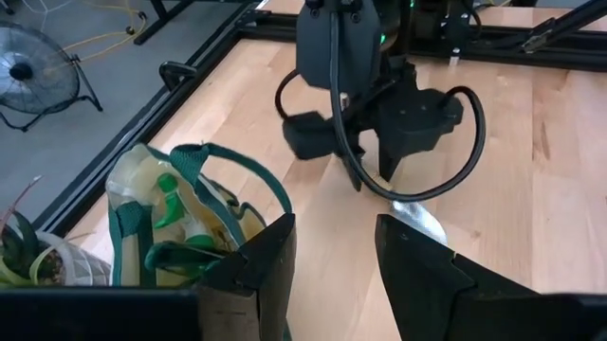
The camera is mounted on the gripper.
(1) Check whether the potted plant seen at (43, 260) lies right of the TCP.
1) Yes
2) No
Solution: 2) No
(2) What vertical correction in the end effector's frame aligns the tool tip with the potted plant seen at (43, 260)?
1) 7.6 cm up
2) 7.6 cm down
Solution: 2) 7.6 cm down
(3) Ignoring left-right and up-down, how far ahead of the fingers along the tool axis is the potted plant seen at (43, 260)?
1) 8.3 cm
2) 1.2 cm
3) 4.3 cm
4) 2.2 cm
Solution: 1) 8.3 cm
